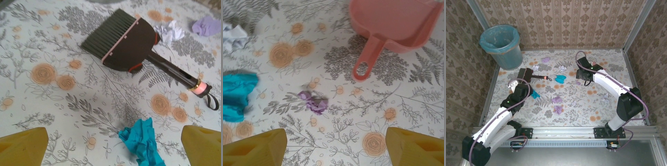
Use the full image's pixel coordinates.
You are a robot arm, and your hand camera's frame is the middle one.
how far is the pink plastic dustpan located at [395, 20] off the gripper line vertically in the hand cam
Go 71 millimeters up.
How far is it from the fingertips to the larger teal wad located at [237, 95]?
approx 207 millimeters
is the pink plastic dustpan located at [395, 20] on the gripper's right side
Yes.
